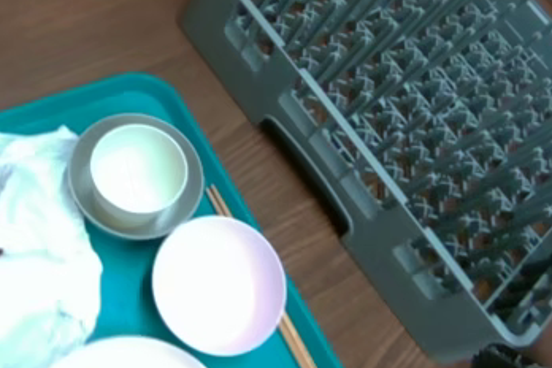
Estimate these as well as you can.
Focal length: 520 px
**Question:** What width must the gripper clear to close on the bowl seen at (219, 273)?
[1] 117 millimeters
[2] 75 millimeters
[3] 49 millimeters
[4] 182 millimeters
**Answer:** [1] 117 millimeters

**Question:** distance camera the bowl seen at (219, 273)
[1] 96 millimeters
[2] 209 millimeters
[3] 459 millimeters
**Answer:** [3] 459 millimeters

